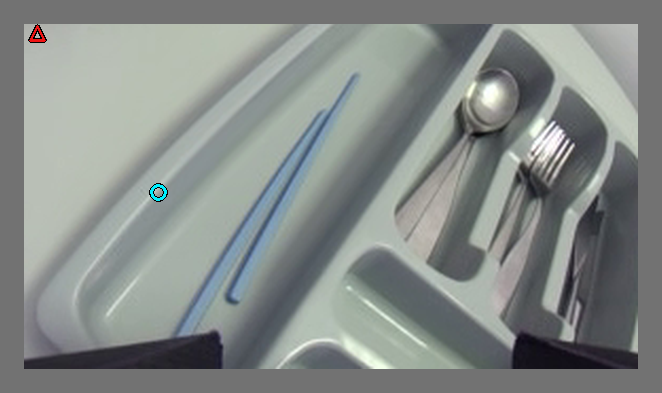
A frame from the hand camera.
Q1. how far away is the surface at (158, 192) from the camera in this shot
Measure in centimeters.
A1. 18.5

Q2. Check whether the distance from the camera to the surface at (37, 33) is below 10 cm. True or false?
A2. False.

